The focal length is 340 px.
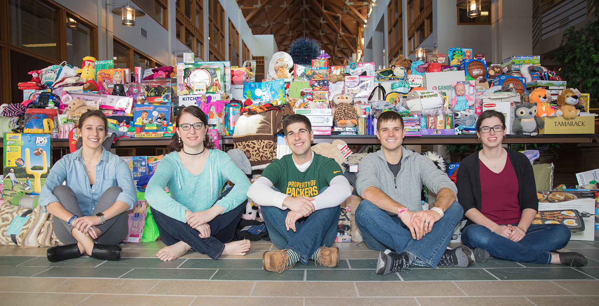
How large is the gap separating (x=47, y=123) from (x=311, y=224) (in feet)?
8.97

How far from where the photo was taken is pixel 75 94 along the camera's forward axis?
324 cm

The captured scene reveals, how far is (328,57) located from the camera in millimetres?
3643

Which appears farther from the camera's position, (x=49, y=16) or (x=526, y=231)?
(x=49, y=16)

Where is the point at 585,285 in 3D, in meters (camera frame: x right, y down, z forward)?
(1.30, 0.60, 1.55)

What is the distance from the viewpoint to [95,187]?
7.21ft

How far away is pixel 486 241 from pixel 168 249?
5.95 feet

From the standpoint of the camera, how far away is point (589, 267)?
1.83m

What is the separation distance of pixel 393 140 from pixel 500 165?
0.69 metres

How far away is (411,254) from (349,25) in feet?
58.7

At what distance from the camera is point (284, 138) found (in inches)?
109

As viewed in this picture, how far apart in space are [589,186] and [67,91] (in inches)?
185

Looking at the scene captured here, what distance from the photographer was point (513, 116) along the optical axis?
2.95 m

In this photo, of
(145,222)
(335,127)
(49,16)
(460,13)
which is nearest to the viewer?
(145,222)

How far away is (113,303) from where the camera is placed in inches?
55.7

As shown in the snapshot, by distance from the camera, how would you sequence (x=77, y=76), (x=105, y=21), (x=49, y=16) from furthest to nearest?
(x=105, y=21) → (x=49, y=16) → (x=77, y=76)

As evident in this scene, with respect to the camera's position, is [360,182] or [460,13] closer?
[360,182]

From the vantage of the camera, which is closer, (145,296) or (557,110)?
(145,296)

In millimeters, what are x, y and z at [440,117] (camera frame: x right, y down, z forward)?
(1237, -311, 2984)

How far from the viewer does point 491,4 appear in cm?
777

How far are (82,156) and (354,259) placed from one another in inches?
73.8

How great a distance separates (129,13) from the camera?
5582 mm

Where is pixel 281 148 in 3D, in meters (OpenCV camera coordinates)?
(-0.14, -0.04, 2.78)
